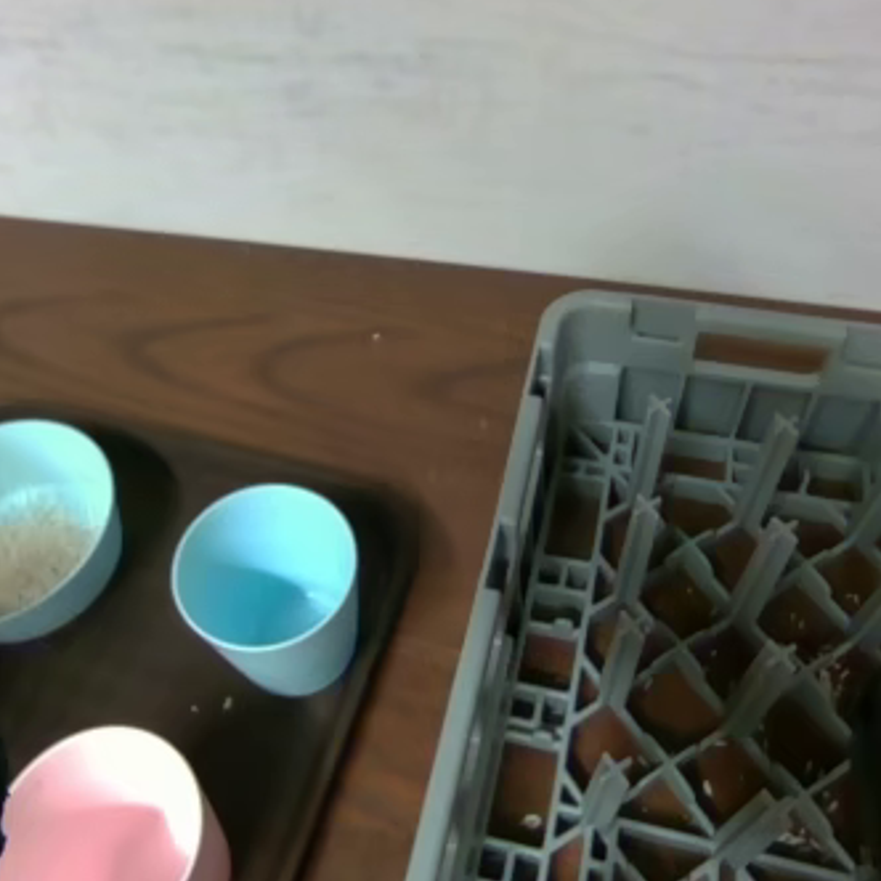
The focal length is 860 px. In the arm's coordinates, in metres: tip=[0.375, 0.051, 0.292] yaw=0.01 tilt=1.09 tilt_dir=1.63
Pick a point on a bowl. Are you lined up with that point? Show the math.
Bowl: at (22, 465)
Going straight down, the gripper lands: below the picture
Offset right in the picture ≈ -0.242 m
Offset up in the picture ≈ 0.246 m
Picture right, in the arm's axes = (cos(yaw), sin(yaw)) = (cos(0.01), sin(0.01)) = (1.000, 0.010)
Picture up, in the arm's axes = (-sin(yaw), cos(yaw)) = (-0.010, 1.000)
Move = offset right × picture right + offset up × picture up = -0.242 × (1.000, 0.010) + 0.246 × (-0.010, 1.000) = (-0.244, 0.244) m
Goal = tip + move = (0.375, 0.051) + (-0.244, 0.244) = (0.131, 0.295) m
Distance to move = √((-0.244)² + 0.244²) = 0.345 m
Lined up (within 0.02 m)? 0.345 ≥ 0.02, so no
